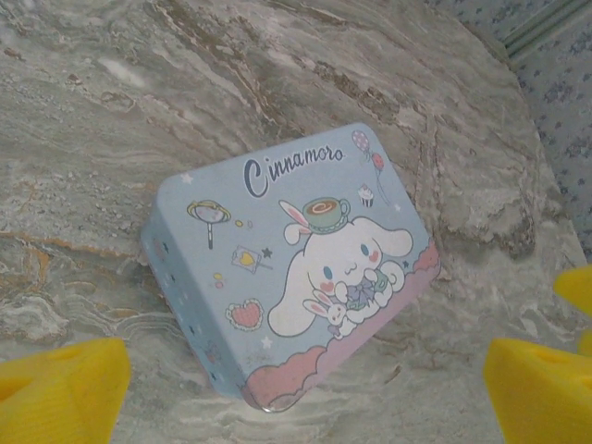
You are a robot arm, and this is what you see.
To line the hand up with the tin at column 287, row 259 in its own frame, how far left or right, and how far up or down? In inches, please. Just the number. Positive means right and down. (-0.4, 1.3)
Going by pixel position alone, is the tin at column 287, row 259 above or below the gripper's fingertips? above
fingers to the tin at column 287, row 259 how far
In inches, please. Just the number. 4.3
